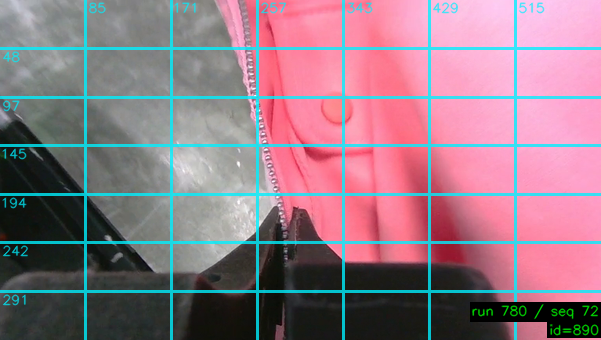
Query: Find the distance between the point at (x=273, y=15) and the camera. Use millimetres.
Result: Roughly 170 mm.
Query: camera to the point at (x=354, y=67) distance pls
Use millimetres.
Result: Roughly 165 mm.
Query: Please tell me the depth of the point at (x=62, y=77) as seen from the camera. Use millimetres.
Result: Roughly 213 mm.
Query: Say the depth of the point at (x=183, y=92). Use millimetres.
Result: Roughly 196 mm.
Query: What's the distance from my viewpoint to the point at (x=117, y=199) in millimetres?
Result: Roughly 202 mm.
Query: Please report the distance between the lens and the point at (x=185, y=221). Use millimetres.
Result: Roughly 193 mm.
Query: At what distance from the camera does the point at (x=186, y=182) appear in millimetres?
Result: Roughly 194 mm.
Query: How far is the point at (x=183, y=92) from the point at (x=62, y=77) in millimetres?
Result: Roughly 85 mm.
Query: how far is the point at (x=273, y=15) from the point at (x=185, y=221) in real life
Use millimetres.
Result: Roughly 121 mm.
